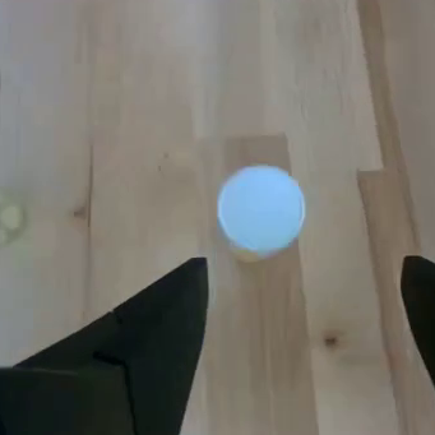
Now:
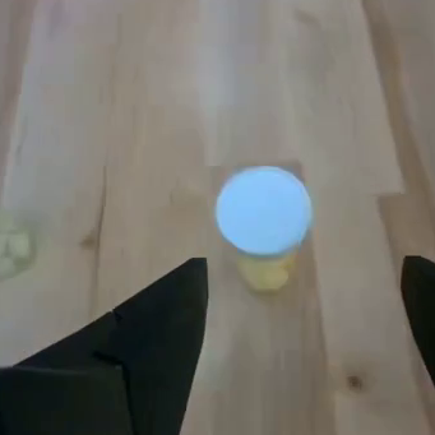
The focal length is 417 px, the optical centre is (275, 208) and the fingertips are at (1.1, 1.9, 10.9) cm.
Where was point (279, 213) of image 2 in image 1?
[277, 213]
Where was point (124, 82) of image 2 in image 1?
[101, 37]
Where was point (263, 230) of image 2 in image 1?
[262, 229]
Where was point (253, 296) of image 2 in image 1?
[240, 266]
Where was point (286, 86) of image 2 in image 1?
[272, 52]
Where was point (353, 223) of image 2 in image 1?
[334, 199]
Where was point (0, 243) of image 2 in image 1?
out of view
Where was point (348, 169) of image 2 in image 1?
[331, 144]
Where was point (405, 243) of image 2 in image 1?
[379, 218]
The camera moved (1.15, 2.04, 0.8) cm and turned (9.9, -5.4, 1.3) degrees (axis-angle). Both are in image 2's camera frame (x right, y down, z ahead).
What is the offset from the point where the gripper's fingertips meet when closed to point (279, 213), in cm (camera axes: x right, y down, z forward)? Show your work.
Same point in image 1: (277, 213)
Lens distortion: small
With the camera's turn undone = (277, 213) rotated by (-9.9, 5.4, -1.3) degrees = (318, 286)
Shift in y = 286 - 213 = 73 px
Pixels from centre = 286 - 208 = 78 px
Depth = (focal length * move down - pixels from centre * move ahead) / shift = (417 * 2.04 - 78 * 0.8) / 73 = (850.68 - 62.4) / 73 = 788.28 / 73 = 10.8 cm
Right of the camera = (x - centre x) * depth / focal length = (279 - 275) * 10.8 / 417 = 0.1 cm
Down from the camera = (y - centre y) * depth / focal length = (213 - 208) * 10.8 / 417 = 0.1 cm
Offset = (right, down, depth) - fingertips = (0.1, 0.1, 10.8) - (1.1, 1.9, 10.9) = (-1.0, -1.8, -0.1) cm
Would the fingertips close on that exact spot? maybe
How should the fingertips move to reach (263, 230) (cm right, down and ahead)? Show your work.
Same point in image 1: (262, 229)
Lens distortion: small
With the camera's turn undone = (262, 229) rotated by (-9.9, 5.4, -1.3) degrees = (303, 303)
Shift in y = 303 - 230 = 73 px
Pixels from centre = 303 - 208 = 95 px
Depth = (focal length * move down - pixels from centre * move ahead) / shift = (417 * 2.04 - 95 * 0.8) / 73 = (850.68 - 76) / 73 = 774.68 / 73 = 10.6 cm
Right of the camera = (x - centre x) * depth / focal length = (263 - 275) * 10.6 / 417 = -0.3 cm
Down from the camera = (y - centre y) * depth / focal length = (230 - 208) * 10.6 / 417 = 0.6 cm
Offset = (right, down, depth) - fingertips = (-0.3, 0.6, 10.6) - (1.1, 1.9, 10.9) = (-1.4, -1.3, -0.3) cm
Would the fingertips close on that exact spot? maybe
